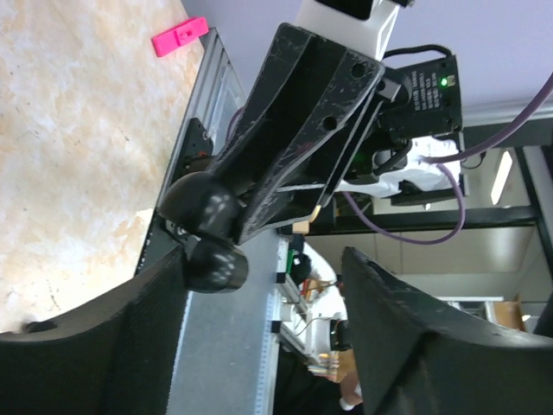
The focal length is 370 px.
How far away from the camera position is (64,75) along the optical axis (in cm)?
35.0

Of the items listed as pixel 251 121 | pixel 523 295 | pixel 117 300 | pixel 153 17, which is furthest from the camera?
pixel 523 295

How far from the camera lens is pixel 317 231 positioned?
4.494 metres

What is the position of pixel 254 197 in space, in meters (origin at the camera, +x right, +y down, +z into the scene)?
(-0.011, -0.005, 0.183)

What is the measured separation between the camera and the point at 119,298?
0.091 meters

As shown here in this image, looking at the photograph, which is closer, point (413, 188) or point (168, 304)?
point (168, 304)

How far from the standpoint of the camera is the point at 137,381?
88mm

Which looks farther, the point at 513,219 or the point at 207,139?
the point at 513,219

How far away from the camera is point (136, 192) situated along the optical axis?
44.7 centimetres

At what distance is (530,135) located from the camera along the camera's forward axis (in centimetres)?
89.8

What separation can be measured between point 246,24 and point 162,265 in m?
0.659

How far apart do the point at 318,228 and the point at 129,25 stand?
13.488 feet

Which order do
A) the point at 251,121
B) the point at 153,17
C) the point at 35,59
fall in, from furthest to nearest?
the point at 153,17
the point at 35,59
the point at 251,121

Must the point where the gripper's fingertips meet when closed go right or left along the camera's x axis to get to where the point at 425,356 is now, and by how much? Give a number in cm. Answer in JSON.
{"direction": "right", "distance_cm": 3.3}

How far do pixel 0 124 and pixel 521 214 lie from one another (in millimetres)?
4762

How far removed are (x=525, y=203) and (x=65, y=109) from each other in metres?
4.764

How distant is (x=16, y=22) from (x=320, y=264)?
11.131ft

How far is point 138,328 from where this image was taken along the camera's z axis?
89 millimetres

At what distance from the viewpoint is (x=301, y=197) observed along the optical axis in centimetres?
23.8

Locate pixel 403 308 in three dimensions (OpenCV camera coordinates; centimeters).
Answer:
(3.0, 2.4, 8.8)

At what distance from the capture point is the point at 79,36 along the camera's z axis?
0.371 m

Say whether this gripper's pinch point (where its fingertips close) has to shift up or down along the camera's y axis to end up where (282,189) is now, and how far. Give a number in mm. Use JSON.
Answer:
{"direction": "up", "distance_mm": 29}

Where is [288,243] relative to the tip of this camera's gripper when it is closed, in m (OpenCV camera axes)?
(0.038, 0.088, 0.971)

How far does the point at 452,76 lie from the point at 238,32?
0.526m

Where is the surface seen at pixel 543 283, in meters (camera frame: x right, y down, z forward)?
(2.791, 0.793, 3.954)

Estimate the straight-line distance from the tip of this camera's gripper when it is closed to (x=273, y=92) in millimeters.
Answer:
102
